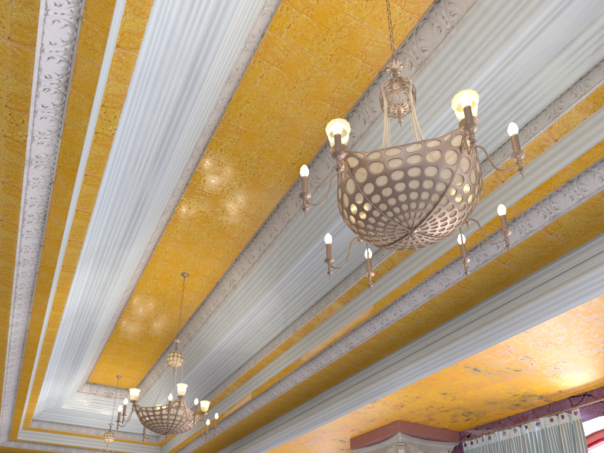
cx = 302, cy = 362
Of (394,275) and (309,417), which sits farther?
(309,417)

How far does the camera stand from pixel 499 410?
19.6ft

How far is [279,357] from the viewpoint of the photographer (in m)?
6.59

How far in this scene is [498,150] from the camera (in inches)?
144

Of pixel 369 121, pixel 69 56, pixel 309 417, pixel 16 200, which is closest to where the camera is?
pixel 69 56

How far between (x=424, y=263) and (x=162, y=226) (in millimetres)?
2799

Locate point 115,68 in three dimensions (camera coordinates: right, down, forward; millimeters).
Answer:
(-1075, -1700, 2919)

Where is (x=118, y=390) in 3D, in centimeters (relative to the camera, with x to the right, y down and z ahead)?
(-364, 56, 1003)

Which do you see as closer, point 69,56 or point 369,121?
point 69,56

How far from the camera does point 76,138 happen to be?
314 cm

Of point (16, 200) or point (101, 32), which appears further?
point (16, 200)

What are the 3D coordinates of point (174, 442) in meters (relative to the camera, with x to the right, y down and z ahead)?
(-2.56, 1.62, 10.18)

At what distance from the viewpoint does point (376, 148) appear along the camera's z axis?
162 inches

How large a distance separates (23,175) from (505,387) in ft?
15.2

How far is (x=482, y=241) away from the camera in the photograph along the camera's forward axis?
4063 millimetres

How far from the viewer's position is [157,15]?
113 inches

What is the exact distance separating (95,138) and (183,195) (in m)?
1.73

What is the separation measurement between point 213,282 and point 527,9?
444cm

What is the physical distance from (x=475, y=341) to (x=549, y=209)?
125 cm

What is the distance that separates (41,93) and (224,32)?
3.75 feet

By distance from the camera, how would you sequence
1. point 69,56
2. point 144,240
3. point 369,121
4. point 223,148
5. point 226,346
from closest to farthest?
point 69,56 < point 369,121 < point 223,148 < point 144,240 < point 226,346

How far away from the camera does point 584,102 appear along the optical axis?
10.3 ft

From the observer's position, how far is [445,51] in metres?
3.44
